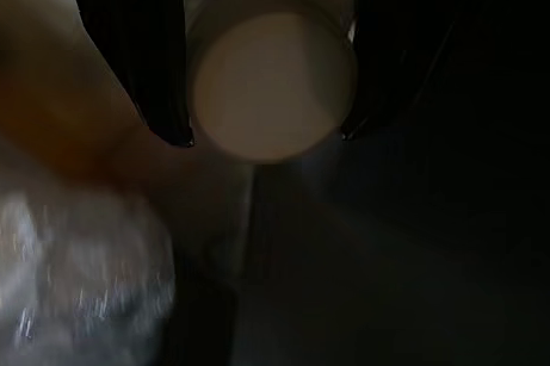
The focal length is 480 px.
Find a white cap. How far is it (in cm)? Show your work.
Position in the image: (271, 88)
Endpoints: (198, 130), (345, 43)
Apparent size = sqrt((345 - 198)**2 + (130 - 43)**2) = 171 px
Physical size ~ 3.1 cm
Distance = focal length * physical size / apparent size = 480 * 3.1 / 171 = 8.7 cm
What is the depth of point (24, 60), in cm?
89.5
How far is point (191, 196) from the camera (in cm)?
88.2
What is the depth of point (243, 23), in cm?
8.4
